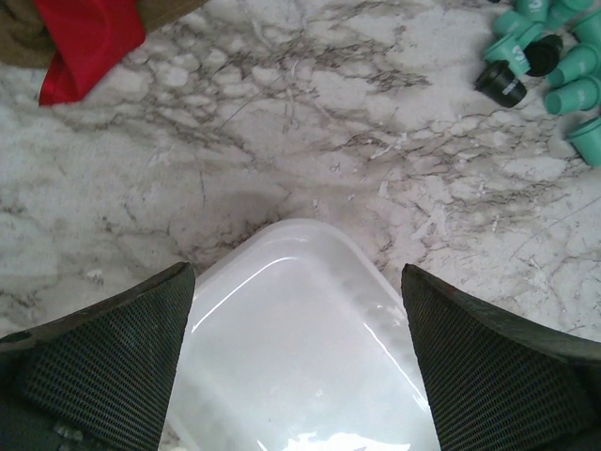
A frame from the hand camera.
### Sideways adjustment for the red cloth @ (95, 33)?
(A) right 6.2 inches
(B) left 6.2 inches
B

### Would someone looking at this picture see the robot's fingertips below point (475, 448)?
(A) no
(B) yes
A

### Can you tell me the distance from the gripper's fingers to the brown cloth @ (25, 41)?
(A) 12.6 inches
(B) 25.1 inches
A

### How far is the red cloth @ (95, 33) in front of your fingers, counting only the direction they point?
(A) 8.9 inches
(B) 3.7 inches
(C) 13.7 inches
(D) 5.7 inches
A

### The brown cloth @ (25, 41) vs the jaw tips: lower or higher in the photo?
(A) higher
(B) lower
A

